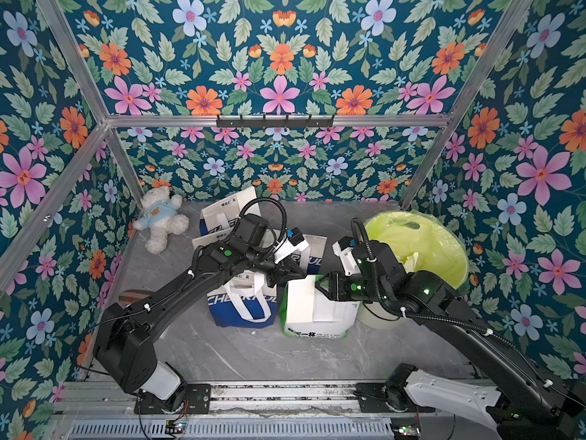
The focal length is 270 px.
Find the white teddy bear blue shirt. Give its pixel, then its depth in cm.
(161, 216), 107.8 cm
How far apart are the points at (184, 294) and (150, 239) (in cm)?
59.3
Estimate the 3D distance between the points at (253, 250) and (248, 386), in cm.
42.1
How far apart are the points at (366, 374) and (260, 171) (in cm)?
81.0
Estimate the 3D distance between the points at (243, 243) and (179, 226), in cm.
46.9
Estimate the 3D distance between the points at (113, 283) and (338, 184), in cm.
99.1
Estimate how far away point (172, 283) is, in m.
0.505
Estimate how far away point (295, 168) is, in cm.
112.8
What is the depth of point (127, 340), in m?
0.418
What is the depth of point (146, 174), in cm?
115.3
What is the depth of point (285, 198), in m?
1.247
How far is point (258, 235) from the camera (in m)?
0.615
